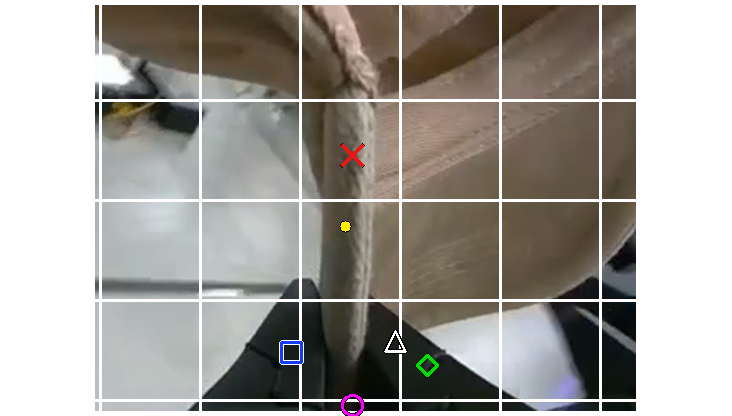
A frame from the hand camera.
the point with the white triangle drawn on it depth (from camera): 0.080 m.
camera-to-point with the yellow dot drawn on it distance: 0.080 m.
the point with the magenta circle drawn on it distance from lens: 0.085 m.
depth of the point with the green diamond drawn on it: 0.073 m.
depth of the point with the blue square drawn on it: 0.073 m.
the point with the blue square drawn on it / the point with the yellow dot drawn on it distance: 0.020 m.
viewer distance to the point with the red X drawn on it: 0.079 m.
